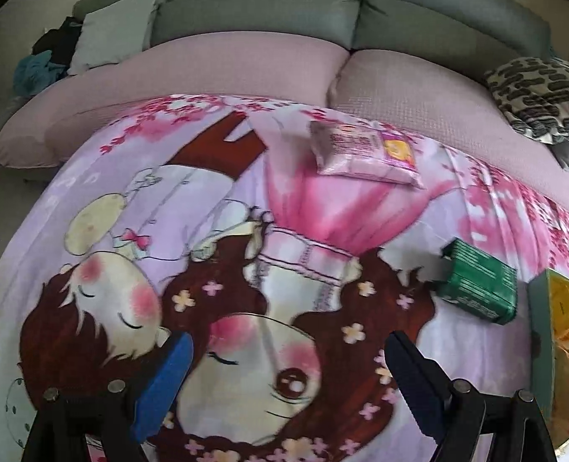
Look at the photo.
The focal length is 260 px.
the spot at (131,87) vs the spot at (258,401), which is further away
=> spot at (131,87)
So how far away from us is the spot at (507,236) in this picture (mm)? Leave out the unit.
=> 189
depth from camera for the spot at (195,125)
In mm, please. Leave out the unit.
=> 258
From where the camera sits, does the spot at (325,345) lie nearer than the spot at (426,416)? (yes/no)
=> No
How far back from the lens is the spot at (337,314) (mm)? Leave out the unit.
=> 148
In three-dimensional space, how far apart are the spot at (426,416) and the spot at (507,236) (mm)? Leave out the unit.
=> 229
